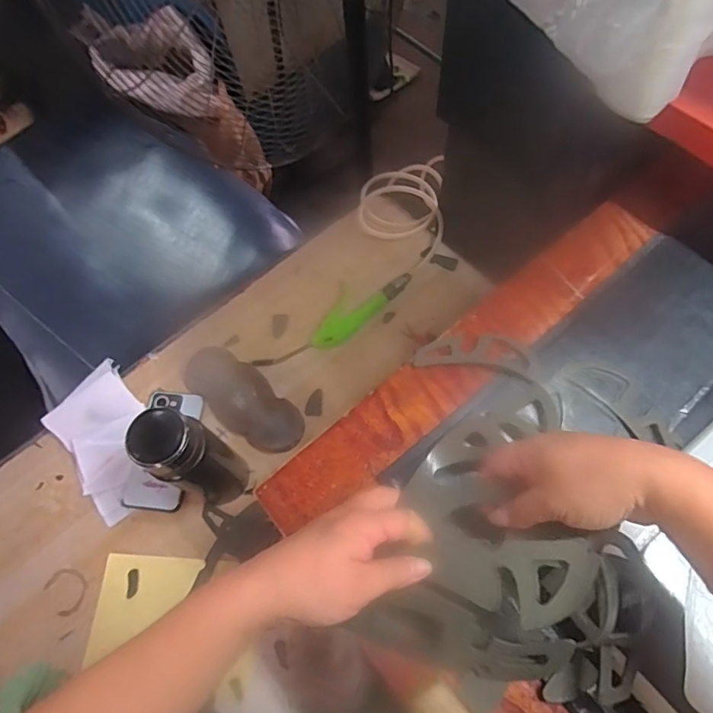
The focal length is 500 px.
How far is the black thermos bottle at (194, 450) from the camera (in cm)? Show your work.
Edge pixels: (128, 426), (248, 483)
Real size across the view ≈ 15.8 cm
Size in the image = √((248 - 128)² + (483 - 426)²) = 133 px
Distance from the camera = focal length · real size / size in the image = 500 · 15.8 / 133 = 59.4 cm
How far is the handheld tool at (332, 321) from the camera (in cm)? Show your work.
Edge pixels: (249, 363), (411, 274)
Real size across the view ≈ 28.3 cm
Size in the image = √((411 - 249)² + (363 - 274)²) = 185 px
Distance from the camera = focal length · real size / size in the image = 500 · 28.3 / 185 = 76.5 cm
